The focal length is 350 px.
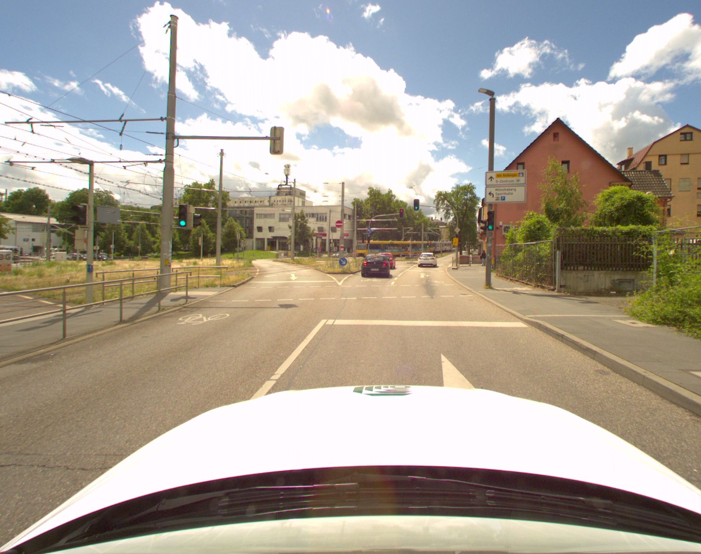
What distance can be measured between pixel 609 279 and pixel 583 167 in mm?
15732

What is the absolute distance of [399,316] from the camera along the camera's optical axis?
8416mm

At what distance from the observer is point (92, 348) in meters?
6.19

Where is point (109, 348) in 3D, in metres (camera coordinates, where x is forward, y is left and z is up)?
(6.12, 3.86, -1.12)

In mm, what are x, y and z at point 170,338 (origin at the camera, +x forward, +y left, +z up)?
(6797, 3248, -1080)

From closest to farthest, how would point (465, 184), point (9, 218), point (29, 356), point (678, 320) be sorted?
point (29, 356) < point (678, 320) < point (9, 218) < point (465, 184)

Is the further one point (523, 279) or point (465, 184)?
point (465, 184)

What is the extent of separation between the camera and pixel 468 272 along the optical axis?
2478 centimetres

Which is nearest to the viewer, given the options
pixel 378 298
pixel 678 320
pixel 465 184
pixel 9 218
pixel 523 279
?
pixel 678 320

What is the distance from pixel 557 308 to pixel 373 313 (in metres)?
4.94

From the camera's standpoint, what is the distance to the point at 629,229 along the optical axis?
12.4 metres

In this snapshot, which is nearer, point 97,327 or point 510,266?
point 97,327

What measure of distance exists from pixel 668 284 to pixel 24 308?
16.1 m

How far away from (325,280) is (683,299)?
14.9 metres

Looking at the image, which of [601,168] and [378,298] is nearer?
[378,298]

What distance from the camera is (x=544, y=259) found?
14100 mm

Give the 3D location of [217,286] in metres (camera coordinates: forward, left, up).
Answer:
(15.66, 5.63, -0.36)

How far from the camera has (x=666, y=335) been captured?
5732mm

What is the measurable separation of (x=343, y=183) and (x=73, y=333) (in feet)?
70.3

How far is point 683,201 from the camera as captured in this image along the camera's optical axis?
125ft

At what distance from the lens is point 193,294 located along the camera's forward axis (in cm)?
1304

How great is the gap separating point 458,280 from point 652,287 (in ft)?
35.7

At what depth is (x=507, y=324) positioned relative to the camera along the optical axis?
7337 mm
